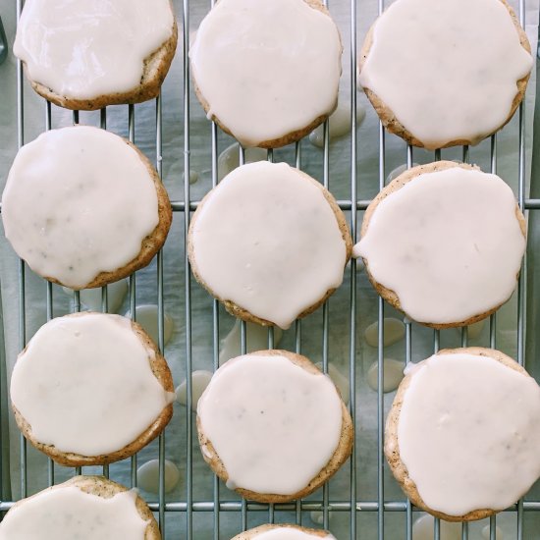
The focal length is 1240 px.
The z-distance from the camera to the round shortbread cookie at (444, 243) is 48 cm.
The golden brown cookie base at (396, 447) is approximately 6 cm in width.
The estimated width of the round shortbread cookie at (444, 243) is 6 cm.
